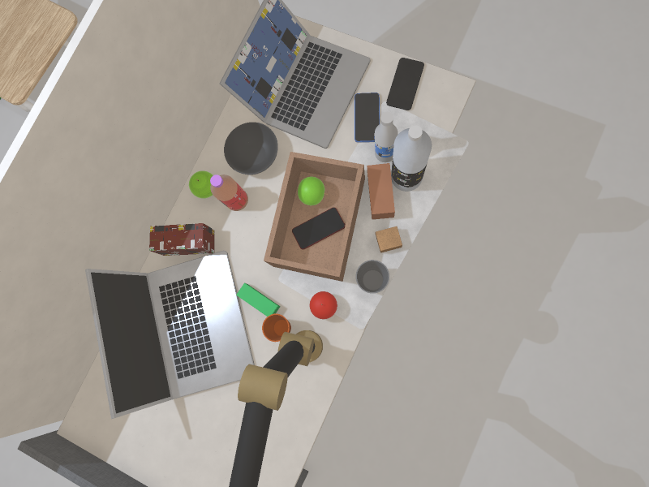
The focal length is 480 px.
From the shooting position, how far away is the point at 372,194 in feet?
4.208

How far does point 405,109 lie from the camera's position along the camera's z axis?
4.511 feet

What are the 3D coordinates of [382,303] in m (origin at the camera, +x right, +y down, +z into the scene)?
(0.247, 0.257, 2.026)

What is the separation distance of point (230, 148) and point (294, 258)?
0.372 metres

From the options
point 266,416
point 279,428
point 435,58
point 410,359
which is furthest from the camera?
point 435,58

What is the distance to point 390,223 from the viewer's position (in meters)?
1.327

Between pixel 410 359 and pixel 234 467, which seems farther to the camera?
pixel 410 359

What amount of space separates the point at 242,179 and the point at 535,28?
1.629 m

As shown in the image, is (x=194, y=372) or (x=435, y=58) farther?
(x=435, y=58)

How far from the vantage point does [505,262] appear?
2.001m

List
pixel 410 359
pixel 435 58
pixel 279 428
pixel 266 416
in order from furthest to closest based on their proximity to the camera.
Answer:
pixel 435 58 > pixel 410 359 > pixel 279 428 > pixel 266 416

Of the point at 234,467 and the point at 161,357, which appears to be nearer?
the point at 234,467

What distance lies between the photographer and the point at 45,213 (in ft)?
3.434

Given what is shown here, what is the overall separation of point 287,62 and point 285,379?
3.170 ft

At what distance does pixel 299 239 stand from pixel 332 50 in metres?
0.582

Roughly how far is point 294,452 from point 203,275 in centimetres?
53.8

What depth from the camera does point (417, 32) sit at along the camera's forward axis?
2228 millimetres

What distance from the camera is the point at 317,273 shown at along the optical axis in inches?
48.18

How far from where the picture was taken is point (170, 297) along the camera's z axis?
1348mm

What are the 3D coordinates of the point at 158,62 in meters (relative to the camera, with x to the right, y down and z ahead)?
(-0.414, -0.450, 1.189)

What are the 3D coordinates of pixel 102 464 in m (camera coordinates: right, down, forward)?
(-0.595, 0.593, 1.279)

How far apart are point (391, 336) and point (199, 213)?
1003 millimetres

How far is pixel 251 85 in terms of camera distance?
1.342m
